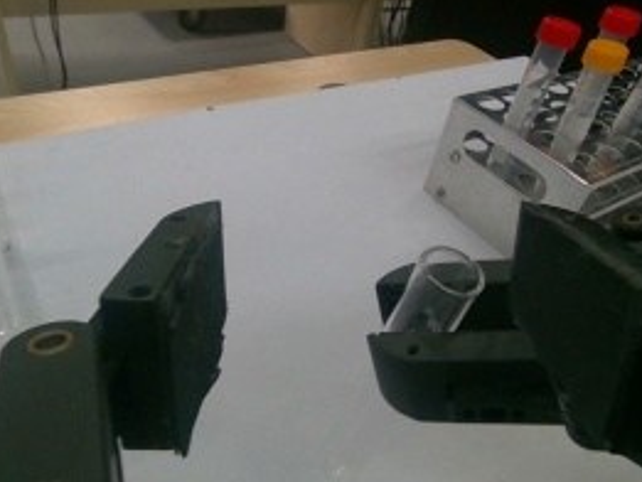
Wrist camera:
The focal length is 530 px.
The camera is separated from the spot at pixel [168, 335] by 77 millimetres.
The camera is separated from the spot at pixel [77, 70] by 1783 millimetres.
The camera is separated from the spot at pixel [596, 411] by 76 millimetres.
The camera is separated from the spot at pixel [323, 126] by 431 millimetres.
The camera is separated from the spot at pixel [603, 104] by 366 millimetres.
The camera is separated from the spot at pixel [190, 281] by 86 millimetres.
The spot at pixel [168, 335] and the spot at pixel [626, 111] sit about 364 millimetres from each other.
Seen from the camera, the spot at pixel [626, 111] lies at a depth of 349 millimetres.
